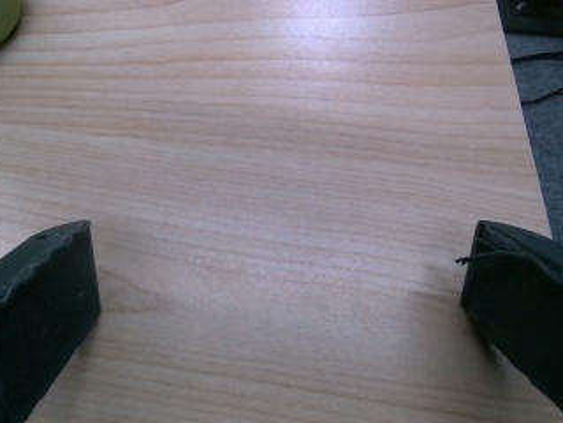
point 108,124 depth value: 12 cm
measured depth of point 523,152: 13 cm
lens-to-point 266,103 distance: 13 cm
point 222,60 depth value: 13 cm
